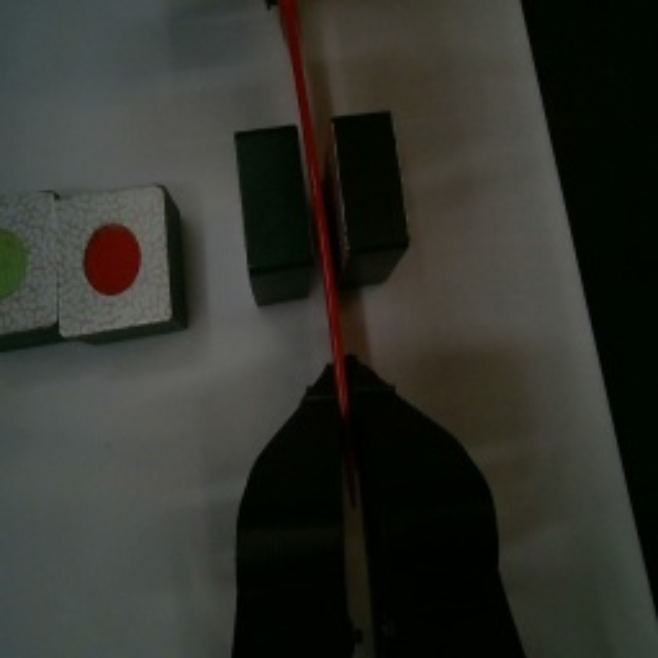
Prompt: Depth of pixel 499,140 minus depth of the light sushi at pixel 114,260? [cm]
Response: 3 centimeters

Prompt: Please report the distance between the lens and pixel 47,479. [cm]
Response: 12 centimeters

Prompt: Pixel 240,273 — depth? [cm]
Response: 13 centimeters

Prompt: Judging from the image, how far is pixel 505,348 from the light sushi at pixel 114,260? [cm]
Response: 13 centimeters

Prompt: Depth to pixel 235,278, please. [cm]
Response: 13 centimeters

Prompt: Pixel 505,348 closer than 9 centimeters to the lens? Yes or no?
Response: no

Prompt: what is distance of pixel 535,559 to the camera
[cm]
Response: 13 centimeters

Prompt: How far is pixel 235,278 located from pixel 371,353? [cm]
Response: 5 centimeters

